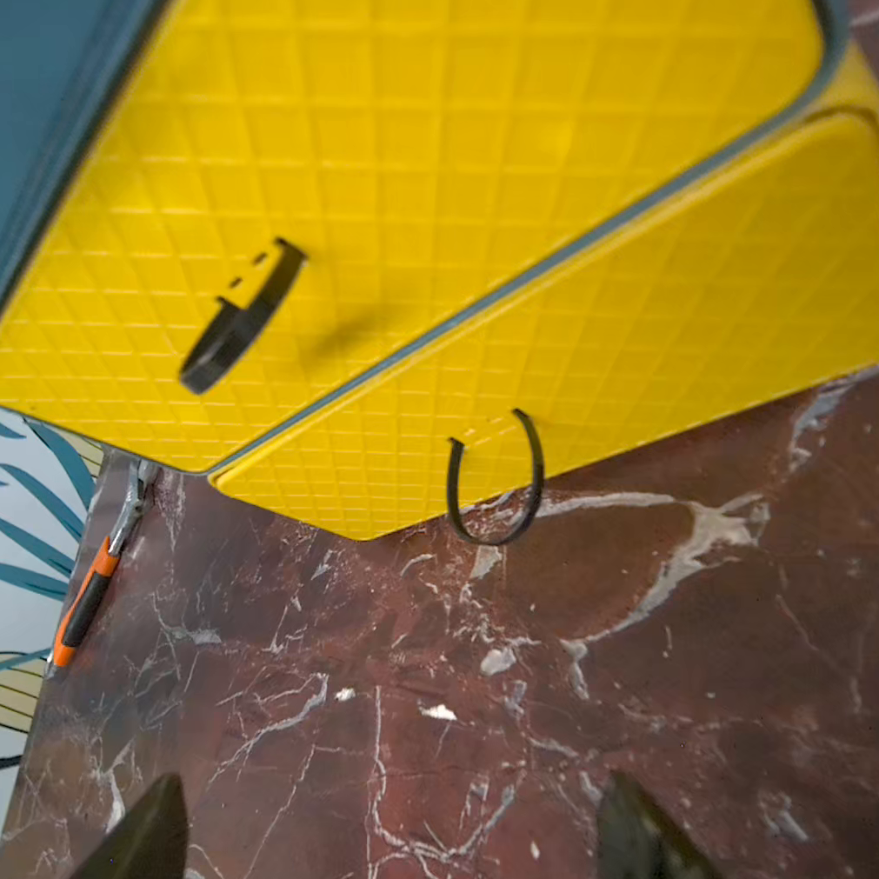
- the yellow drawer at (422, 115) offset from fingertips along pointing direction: 4.0 centimeters
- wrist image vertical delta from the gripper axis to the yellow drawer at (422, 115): 9.3 centimeters up
